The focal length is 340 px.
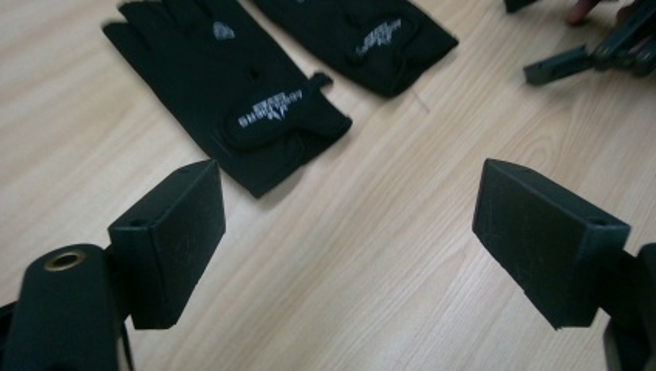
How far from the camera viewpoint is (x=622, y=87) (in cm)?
28.4

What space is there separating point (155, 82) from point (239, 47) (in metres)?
0.063

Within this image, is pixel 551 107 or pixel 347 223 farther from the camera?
pixel 551 107

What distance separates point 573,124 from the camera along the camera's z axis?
0.263 meters

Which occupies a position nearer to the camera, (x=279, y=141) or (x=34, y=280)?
(x=34, y=280)

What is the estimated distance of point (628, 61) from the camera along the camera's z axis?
0.227 meters

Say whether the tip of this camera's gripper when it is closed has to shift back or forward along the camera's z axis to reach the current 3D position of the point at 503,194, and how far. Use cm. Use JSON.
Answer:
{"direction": "back", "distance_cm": 2.1}

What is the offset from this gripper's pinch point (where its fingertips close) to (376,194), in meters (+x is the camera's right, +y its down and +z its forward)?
(0.022, 0.004, 0.113)

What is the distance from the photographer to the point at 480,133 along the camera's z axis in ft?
0.824

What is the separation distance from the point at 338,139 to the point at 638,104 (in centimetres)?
25.8

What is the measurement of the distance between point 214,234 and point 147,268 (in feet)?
0.098

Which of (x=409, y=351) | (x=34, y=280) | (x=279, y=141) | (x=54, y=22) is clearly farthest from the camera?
(x=54, y=22)

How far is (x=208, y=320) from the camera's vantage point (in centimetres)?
18.7

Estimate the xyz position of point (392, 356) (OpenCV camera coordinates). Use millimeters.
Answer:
(36, 96, 188)

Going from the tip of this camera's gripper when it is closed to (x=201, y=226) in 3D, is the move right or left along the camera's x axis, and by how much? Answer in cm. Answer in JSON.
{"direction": "left", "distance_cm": 4.4}

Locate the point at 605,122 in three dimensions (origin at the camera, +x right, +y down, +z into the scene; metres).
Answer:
(0.223, -0.051, 0.268)

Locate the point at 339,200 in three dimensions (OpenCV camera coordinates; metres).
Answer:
(0.007, 0.009, 0.220)

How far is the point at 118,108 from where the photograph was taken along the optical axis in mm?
231

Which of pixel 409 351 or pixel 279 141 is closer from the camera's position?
pixel 409 351

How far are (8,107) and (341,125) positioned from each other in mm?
224

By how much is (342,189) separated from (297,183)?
30 millimetres

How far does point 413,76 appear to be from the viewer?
0.259 meters

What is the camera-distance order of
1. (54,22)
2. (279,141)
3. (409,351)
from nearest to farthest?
(409,351)
(279,141)
(54,22)

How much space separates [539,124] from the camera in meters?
0.260

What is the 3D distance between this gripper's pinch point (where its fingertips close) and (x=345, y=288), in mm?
106

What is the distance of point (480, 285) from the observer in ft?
0.680

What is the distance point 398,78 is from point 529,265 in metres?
0.194
